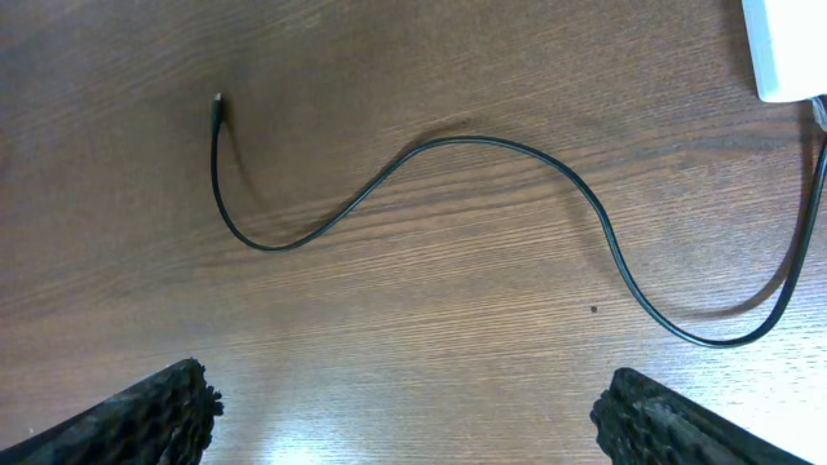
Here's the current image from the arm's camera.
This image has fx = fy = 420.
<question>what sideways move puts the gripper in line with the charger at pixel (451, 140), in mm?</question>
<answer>Best guess: 28 mm to the right.</answer>
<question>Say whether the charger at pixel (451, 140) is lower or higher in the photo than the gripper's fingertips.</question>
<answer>The charger at pixel (451, 140) is higher in the photo.</answer>
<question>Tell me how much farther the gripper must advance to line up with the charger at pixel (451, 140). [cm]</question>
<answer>22.0 cm in the pointing direction.</answer>
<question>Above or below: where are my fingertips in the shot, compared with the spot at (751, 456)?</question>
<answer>In the shot, the fingertips are above the spot at (751, 456).</answer>
